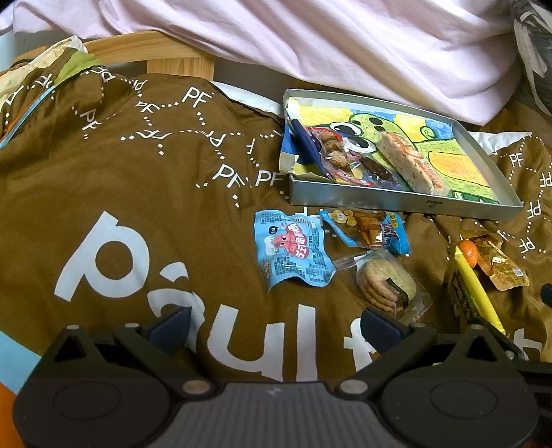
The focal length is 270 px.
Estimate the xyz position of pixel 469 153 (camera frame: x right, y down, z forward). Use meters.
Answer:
(0.354, -0.138, 0.389)

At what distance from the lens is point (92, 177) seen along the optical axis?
0.168 m

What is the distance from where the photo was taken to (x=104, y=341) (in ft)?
0.241

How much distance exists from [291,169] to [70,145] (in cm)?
22.6

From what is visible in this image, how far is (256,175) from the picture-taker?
311mm

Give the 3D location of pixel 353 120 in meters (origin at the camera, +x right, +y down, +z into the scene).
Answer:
(0.129, -0.175, 0.416)

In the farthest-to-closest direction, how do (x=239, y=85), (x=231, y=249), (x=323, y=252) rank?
1. (x=239, y=85)
2. (x=323, y=252)
3. (x=231, y=249)

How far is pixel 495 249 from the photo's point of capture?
233 mm

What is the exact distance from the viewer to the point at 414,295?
0.189 meters

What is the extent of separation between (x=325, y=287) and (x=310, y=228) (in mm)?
68

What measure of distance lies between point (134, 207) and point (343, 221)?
0.191 meters

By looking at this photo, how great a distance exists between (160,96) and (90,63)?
0.114 meters

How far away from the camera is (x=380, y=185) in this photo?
0.297m

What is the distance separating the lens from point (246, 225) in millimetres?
237

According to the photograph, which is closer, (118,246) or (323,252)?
(118,246)

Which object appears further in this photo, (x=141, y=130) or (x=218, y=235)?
(x=141, y=130)

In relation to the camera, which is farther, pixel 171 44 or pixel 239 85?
pixel 239 85

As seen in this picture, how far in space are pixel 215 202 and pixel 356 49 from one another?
0.342 m

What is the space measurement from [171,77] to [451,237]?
0.424 m

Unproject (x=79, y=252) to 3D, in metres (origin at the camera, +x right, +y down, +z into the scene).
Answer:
(-0.116, 0.014, 0.128)

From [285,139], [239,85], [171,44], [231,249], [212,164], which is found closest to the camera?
[231,249]

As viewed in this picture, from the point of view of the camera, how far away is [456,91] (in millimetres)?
408

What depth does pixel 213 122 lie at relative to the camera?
313 millimetres
